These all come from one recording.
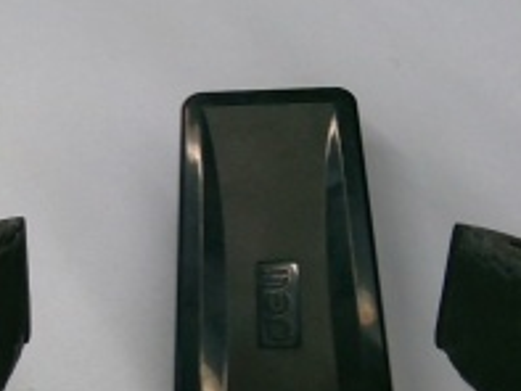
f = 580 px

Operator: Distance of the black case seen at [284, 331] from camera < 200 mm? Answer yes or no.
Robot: Yes.
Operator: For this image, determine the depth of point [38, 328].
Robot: Roughly 158 mm.
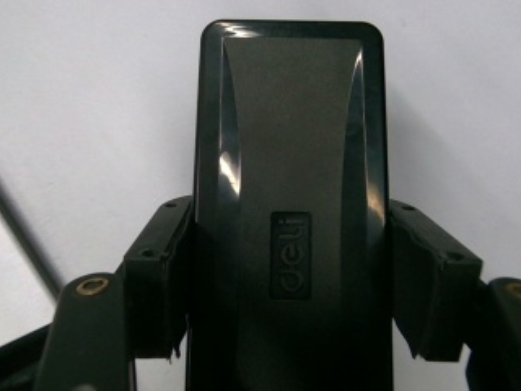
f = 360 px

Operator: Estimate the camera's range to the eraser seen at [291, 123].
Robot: 79 mm.
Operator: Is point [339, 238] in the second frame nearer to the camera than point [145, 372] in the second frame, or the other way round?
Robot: It's point [339, 238] in the second frame.
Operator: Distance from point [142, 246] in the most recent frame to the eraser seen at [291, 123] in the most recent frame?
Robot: Roughly 41 mm.
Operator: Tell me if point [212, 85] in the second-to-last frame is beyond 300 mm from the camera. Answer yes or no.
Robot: No.
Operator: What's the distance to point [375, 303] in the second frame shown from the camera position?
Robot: Somewhere near 74 mm.
